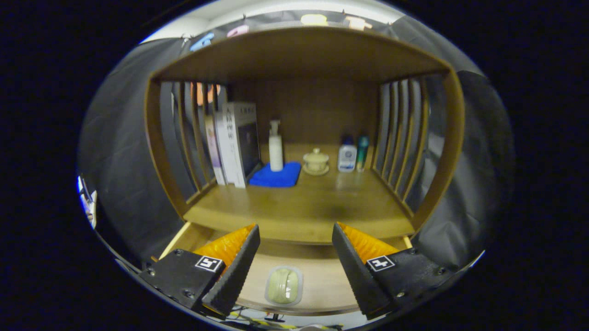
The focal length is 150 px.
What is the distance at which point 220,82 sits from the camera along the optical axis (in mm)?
336

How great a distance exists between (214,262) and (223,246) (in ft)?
0.102

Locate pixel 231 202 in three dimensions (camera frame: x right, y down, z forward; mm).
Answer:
(-169, 91, 348)

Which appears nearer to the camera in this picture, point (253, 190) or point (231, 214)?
point (231, 214)

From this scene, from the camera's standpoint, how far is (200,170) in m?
0.383

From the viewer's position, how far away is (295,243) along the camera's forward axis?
24.3 cm

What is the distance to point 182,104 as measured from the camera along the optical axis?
24.4 centimetres

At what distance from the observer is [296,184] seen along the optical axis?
1.429 feet

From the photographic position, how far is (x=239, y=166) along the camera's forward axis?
1.287 ft

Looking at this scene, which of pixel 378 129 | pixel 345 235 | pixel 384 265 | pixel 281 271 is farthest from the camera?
pixel 378 129

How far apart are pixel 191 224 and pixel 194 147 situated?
30.63 inches

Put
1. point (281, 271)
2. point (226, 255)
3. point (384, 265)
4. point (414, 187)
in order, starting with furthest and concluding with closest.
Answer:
point (414, 187) → point (281, 271) → point (226, 255) → point (384, 265)

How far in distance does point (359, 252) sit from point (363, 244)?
0.037ft

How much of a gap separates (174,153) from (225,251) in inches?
46.37

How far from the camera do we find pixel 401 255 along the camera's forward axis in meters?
0.065

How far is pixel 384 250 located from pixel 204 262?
123mm

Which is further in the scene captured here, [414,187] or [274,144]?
[414,187]

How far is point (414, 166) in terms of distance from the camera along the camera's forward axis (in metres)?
0.252

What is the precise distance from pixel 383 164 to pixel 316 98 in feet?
1.071

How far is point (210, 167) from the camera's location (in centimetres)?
41.9

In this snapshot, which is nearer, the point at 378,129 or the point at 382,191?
the point at 382,191

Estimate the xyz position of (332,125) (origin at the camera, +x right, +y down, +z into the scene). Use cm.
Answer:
(11.5, -17.9, 47.7)

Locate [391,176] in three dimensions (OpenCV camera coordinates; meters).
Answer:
(0.263, 0.015, 0.372)
